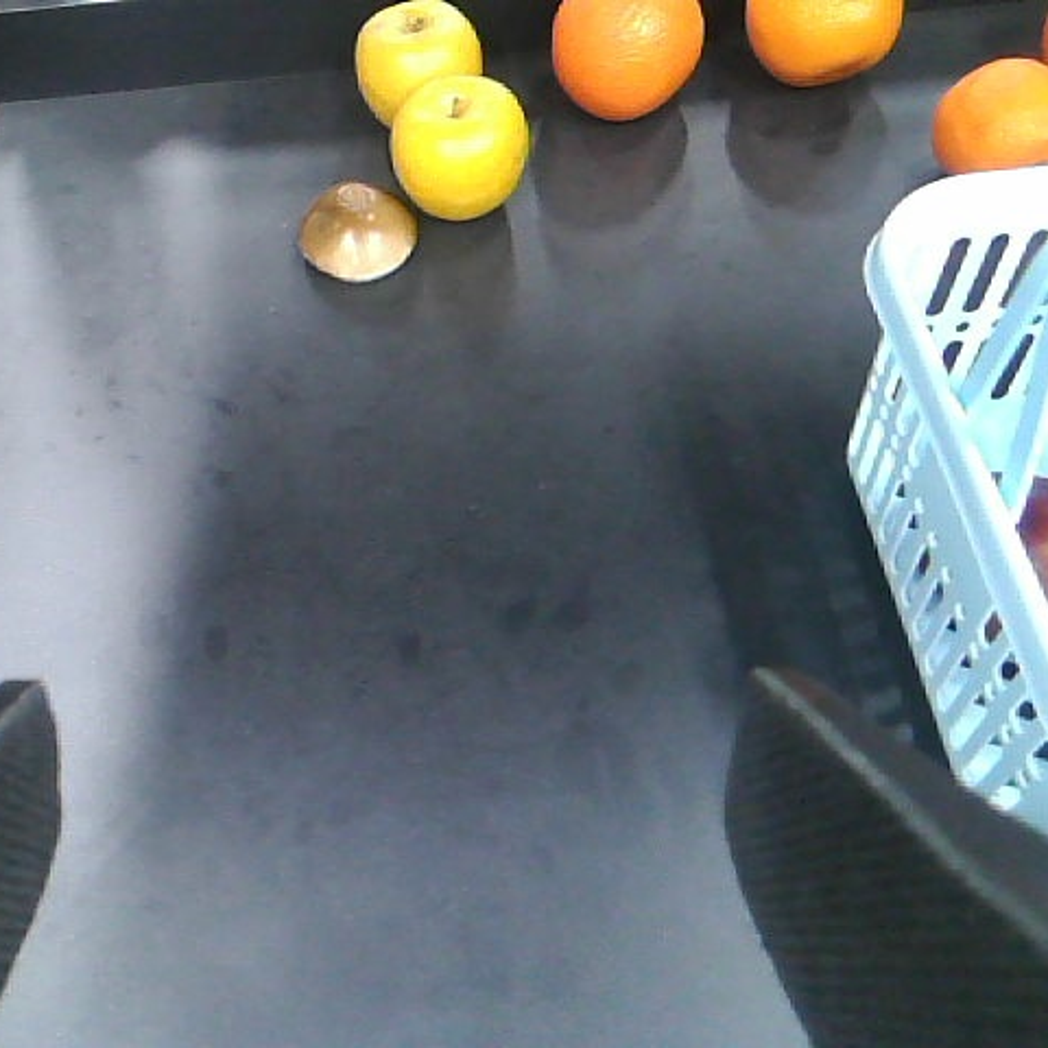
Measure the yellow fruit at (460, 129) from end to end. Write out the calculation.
Real span ≈ 7.9 cm
Opposite edges: (460, 77), (460, 219)
Apparent span = 219 - 77 = 142 px
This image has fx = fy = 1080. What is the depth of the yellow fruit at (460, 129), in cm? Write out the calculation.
Depth = focal length × real span / apparent span = 1080 × 7.9 / 142 = 60.1 cm
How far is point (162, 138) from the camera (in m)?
0.715
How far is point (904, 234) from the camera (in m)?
0.425
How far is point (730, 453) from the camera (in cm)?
54.2
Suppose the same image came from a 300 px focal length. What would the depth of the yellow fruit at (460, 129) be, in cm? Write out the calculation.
Depth = focal length × real span / apparent span = 300 × 7.9 / 142 = 16.7 cm
